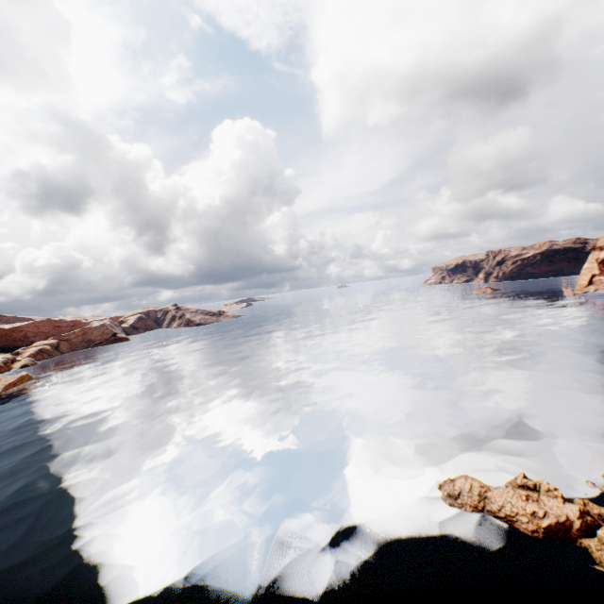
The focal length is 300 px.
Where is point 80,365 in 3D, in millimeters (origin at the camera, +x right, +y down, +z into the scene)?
(-51526, 14832, 70312)

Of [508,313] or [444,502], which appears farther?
[508,313]

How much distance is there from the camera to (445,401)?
26.6 metres

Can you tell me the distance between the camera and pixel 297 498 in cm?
1708

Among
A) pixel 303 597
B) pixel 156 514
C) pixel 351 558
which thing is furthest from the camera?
pixel 156 514

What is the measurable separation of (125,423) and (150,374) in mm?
21918

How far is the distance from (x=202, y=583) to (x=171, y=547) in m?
3.06

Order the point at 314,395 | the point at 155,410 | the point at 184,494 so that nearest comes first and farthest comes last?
the point at 184,494 < the point at 314,395 < the point at 155,410

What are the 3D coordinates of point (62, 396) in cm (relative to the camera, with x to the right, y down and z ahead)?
(-3602, 1428, 4547)

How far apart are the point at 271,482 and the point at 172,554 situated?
20.2 ft

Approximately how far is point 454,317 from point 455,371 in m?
36.9

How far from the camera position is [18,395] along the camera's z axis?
49688 mm

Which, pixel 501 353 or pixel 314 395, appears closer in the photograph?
pixel 314 395

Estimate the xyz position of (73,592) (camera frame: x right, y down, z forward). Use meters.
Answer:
(-10.03, 12.72, 13.23)

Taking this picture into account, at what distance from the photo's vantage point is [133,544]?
15.5 metres

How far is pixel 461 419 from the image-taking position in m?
23.2

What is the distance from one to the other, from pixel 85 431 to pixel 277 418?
20.4 metres

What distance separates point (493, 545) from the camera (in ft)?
41.7

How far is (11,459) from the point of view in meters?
27.0

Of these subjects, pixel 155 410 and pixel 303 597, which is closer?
pixel 303 597

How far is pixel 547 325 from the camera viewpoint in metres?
48.4

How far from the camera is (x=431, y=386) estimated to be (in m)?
30.3

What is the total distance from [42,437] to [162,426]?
511 inches
